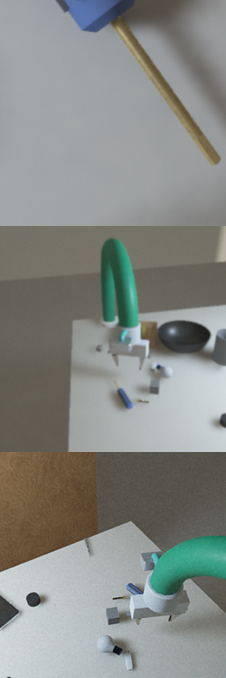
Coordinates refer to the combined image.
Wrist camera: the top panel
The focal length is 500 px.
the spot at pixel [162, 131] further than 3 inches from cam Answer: Yep.
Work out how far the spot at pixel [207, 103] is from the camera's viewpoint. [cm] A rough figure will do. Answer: I'd say 16 centimetres.
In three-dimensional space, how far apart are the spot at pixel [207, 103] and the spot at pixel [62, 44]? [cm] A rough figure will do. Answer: I'd say 5 centimetres.
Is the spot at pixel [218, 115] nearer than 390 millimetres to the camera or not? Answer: Yep.
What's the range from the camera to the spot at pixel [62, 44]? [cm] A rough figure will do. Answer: The camera is 16 centimetres from the spot at pixel [62, 44].
